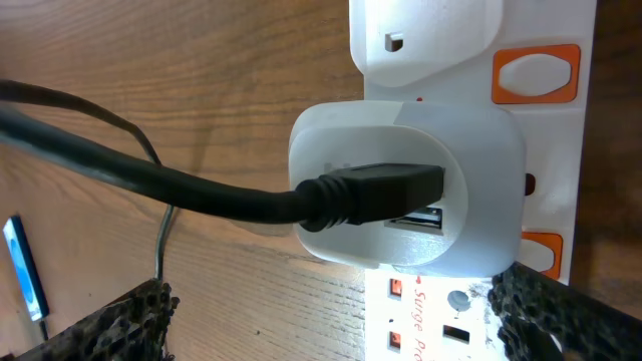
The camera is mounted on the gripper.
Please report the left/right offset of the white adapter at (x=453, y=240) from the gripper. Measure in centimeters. right by 3.2
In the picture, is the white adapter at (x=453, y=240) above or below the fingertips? above
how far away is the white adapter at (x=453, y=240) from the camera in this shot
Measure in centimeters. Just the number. 7.6
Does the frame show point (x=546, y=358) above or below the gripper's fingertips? below
